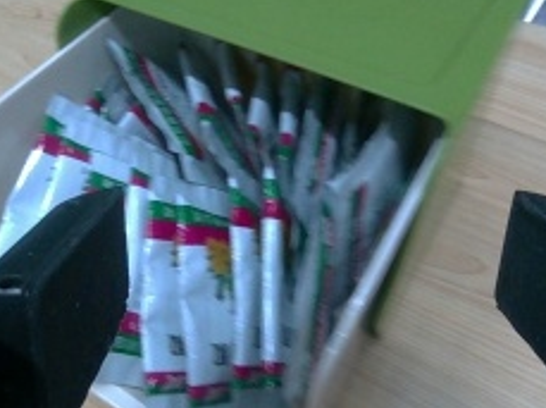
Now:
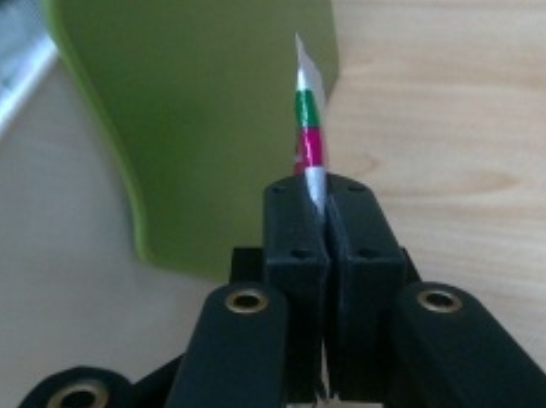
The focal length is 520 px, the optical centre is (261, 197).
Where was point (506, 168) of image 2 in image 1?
out of view
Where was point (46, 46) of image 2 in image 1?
[415, 192]
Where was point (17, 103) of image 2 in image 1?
[402, 228]
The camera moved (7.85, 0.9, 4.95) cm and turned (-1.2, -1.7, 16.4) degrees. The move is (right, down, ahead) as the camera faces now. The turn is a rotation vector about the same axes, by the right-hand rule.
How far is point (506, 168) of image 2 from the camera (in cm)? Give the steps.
In image 1: out of view, so can't triangulate
Depth by eye ≈ 19.3 cm
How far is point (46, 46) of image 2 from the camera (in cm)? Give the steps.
In image 1: (415, 192)
Lens distortion: small
Without the rotation = (415, 192) rotated by (1.2, 1.7, -16.4) degrees = (423, 135)
Shift in x = 423 − 46 = 377 px
Pixels from centre = 423 − 261 = 162 px
Depth = (focal length × move right − pixels from centre × move ahead) / shift = (520 × 7.85 − 162 × 4.95) / 377 = (4082 − 801.9) / 377 = 3280.1 / 377 = 8.7 cm
